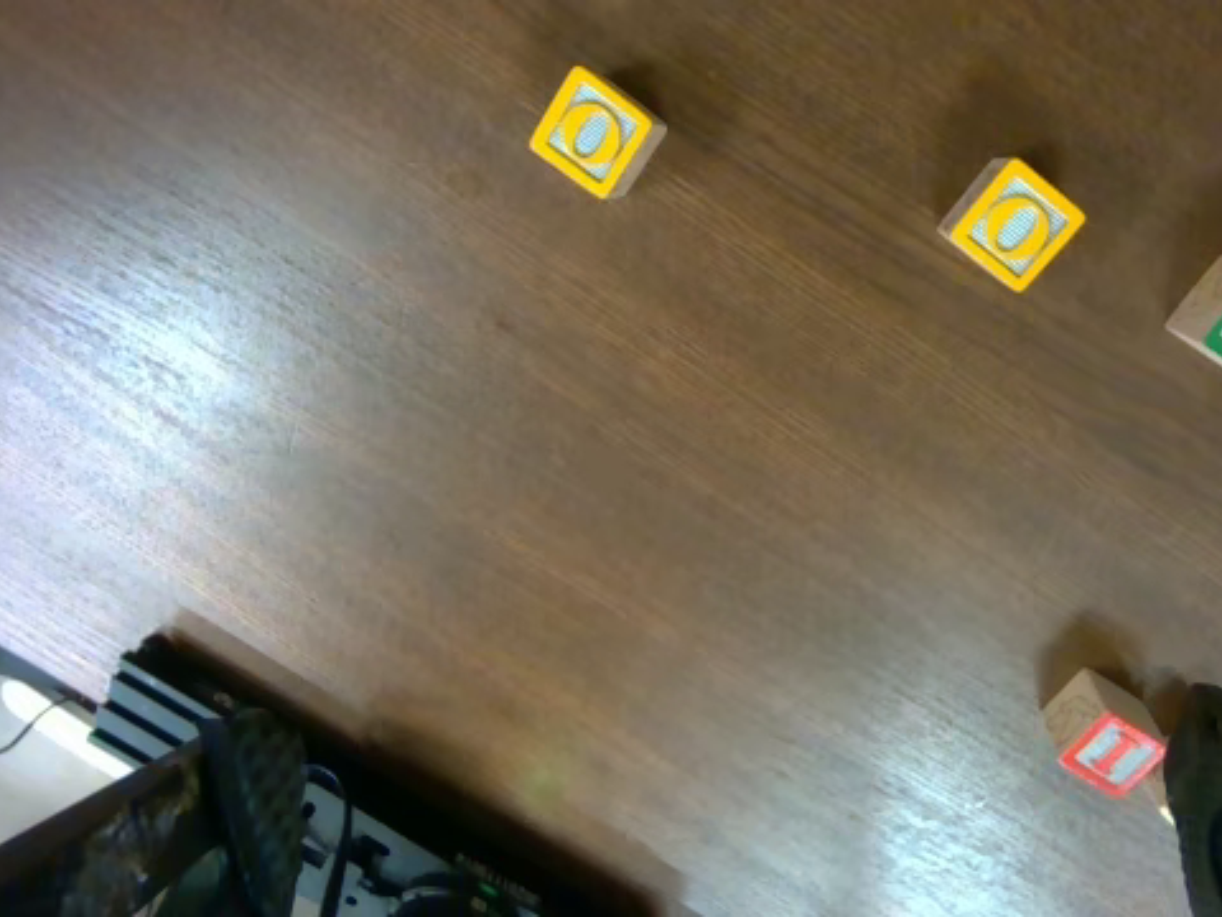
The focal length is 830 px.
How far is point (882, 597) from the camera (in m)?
0.337
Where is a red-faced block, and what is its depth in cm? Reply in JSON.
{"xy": [1101, 724], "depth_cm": 30.9}
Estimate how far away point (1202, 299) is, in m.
0.273
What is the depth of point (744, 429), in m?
0.321
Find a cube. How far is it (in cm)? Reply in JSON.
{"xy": [596, 136], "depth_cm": 26.3}
